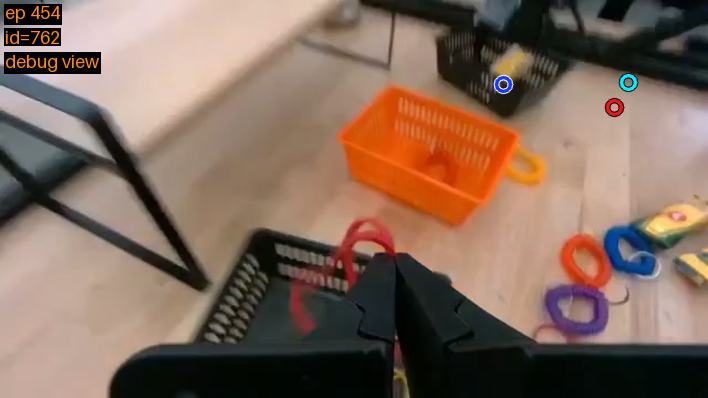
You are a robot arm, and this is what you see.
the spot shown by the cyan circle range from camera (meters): 0.545
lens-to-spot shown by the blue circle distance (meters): 0.444
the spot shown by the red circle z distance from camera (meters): 0.501
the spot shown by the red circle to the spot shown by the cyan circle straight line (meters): 0.087
